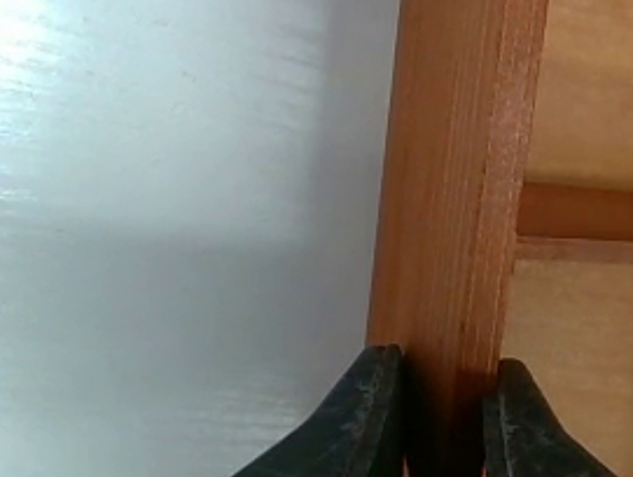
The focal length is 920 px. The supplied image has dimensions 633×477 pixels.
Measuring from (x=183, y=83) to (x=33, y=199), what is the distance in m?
0.03

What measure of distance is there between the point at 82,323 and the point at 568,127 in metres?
0.09

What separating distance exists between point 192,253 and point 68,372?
0.092 feet

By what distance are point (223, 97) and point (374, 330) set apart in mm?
47

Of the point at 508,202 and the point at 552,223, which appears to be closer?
the point at 508,202

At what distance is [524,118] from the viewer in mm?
108

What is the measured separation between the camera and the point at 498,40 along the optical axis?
0.11 meters

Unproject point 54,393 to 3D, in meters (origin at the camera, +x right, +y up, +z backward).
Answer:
(-0.042, -0.026, -0.160)

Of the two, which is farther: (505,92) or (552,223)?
(552,223)

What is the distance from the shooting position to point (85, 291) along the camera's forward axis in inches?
6.18

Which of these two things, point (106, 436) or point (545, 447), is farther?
point (106, 436)

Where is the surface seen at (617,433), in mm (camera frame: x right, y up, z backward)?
(61, -40, -179)

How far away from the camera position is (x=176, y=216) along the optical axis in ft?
0.51

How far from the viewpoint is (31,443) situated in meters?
0.16

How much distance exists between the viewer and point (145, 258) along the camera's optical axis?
157 mm

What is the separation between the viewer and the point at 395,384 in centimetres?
12.7

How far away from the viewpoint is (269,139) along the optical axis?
0.16 meters

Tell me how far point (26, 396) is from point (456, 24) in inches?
3.67

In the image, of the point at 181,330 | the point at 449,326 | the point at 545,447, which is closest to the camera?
the point at 545,447

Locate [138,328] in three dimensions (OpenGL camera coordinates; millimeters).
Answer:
(-29, -15, -160)

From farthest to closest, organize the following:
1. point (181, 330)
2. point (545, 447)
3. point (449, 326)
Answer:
1. point (181, 330)
2. point (449, 326)
3. point (545, 447)

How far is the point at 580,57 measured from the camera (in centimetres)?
16.0

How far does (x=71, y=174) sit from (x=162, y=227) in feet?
0.05
